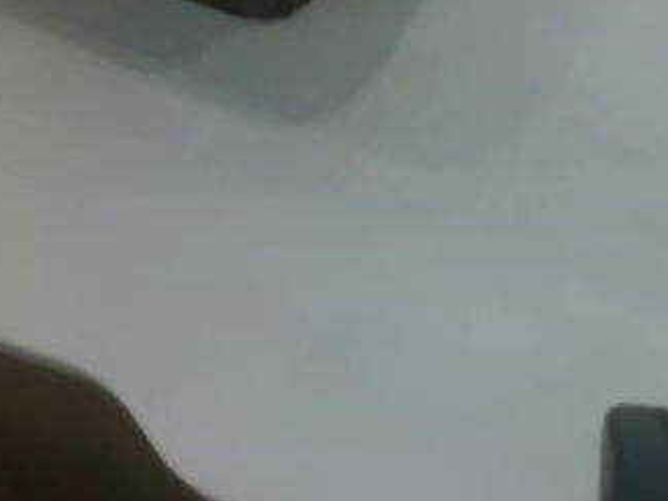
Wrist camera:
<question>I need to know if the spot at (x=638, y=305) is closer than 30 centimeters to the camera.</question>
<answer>No</answer>
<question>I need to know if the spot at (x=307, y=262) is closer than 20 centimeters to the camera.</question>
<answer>No</answer>
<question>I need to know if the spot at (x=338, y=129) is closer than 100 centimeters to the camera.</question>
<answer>Yes</answer>
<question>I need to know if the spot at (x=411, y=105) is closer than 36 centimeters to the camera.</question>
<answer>No</answer>
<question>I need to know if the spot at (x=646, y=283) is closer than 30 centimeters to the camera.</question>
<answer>No</answer>
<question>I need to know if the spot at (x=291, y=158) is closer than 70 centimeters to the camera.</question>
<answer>Yes</answer>
